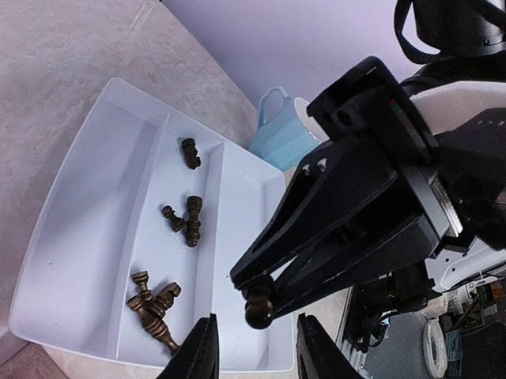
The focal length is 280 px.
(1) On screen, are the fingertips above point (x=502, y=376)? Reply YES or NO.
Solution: YES.
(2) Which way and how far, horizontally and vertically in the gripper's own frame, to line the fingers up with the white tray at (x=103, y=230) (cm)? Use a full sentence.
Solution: The in-plane displacement from the gripper axis to the white tray at (x=103, y=230) amounts to 13.6 cm left and 4.5 cm down.
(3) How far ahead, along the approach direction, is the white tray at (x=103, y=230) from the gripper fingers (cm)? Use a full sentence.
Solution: The along-axis distance from the fingertips to the white tray at (x=103, y=230) works out to 12.4 cm.
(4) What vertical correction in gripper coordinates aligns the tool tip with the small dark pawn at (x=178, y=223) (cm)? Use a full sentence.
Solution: In the gripper frame, the vertical correction needed to align with the small dark pawn at (x=178, y=223) is 6.4 cm down.
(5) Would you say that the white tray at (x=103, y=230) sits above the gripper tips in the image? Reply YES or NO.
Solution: YES.
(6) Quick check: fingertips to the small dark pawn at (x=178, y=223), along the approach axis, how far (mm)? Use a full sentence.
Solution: In the pointing direction, the distance still to close between the jaws and the small dark pawn at (x=178, y=223) is 171 mm.
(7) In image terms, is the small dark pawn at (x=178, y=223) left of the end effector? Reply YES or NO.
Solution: YES
